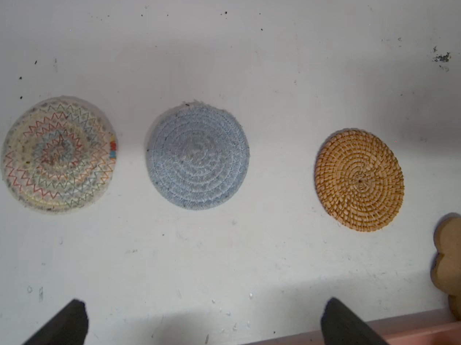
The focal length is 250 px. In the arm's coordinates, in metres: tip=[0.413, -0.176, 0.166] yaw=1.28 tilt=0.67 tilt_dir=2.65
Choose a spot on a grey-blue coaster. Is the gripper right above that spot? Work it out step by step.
Grey-blue coaster: pixel (197, 157)
Spot straight below the gripper: (179, 255)
Gap right in the image: about 0.017 m
Gap up in the image: about 0.093 m
Image right, in the arm's axes = (cos(yaw), sin(yaw)) = (cos(1.28), sin(1.28)) = (0.287, 0.958)
Image up, in the arm's axes = (-sin(yaw), cos(yaw)) = (-0.958, 0.287)
Move = gap right * image right + gap up * image up = 0.017 * (0.287, 0.958) + 0.093 * (-0.958, 0.287) = (-0.084, 0.043) m
Target = tip + move = (0.413, -0.176) + (-0.084, 0.043) = (0.329, -0.133) m
Distance to move = sqrt((-0.084)^2 + 0.043^2) = 0.094 m
Lined up (within 0.02 m)? 0.094 >= 0.02, so no
